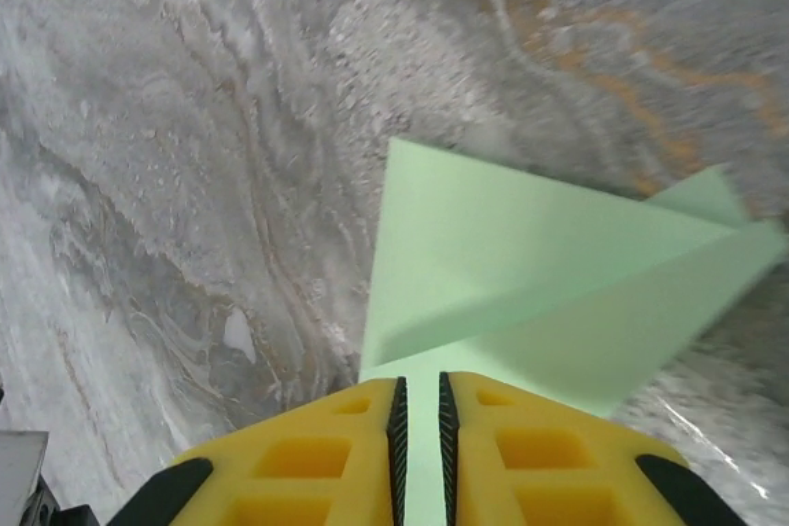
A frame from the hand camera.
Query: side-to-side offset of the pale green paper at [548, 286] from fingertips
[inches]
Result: 1.1 inches to the right
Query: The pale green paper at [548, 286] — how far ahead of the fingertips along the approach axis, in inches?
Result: 1.0 inches
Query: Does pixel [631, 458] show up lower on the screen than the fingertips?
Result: yes
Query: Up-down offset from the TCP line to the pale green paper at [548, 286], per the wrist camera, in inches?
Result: 0.2 inches up
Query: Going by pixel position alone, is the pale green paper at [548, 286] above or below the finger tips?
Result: above
